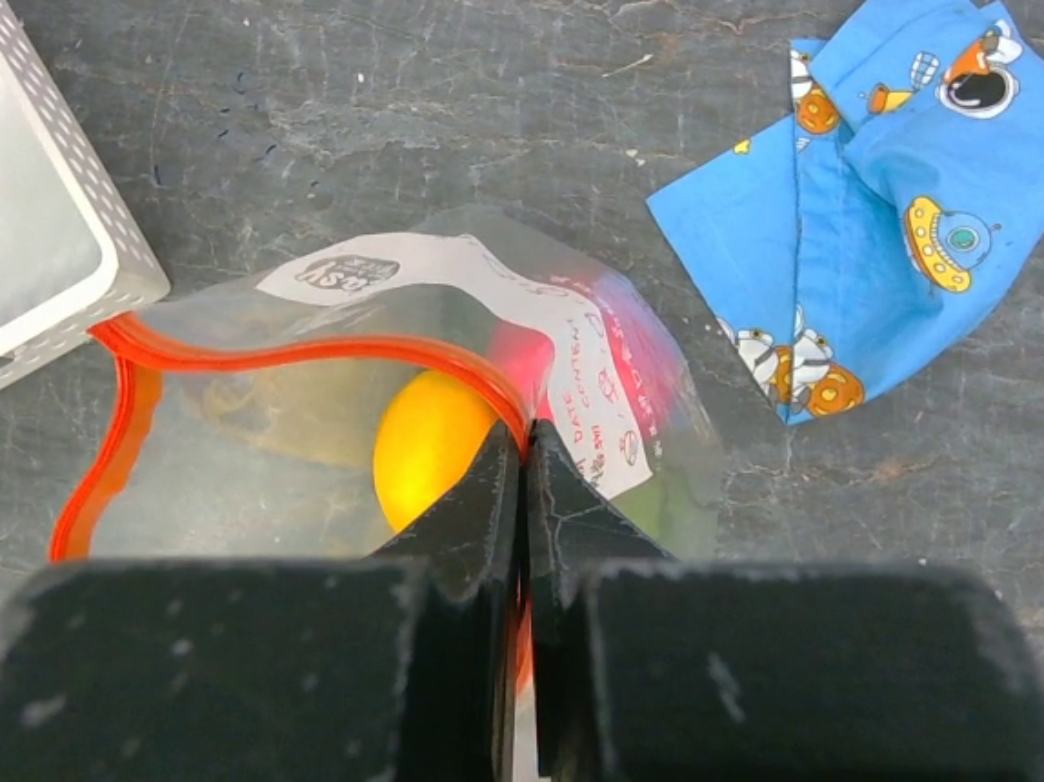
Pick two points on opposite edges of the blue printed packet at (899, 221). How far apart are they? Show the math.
Actual size ≈ 17.7 cm
Edge pixels: (791, 77), (977, 325)
Apparent size = √((977 − 791)² + (325 − 77)²) = 310 px
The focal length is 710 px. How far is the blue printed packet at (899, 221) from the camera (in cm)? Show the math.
Depth = focal length × actual size ÷ apparent size = 710 × 17.7 ÷ 310 = 40.5 cm
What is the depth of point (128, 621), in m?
0.032
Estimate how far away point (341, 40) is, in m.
0.406
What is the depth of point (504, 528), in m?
0.091
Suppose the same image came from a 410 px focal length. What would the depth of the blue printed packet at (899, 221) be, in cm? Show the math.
Depth = focal length × actual size ÷ apparent size = 410 × 17.7 ÷ 310 = 23.4 cm
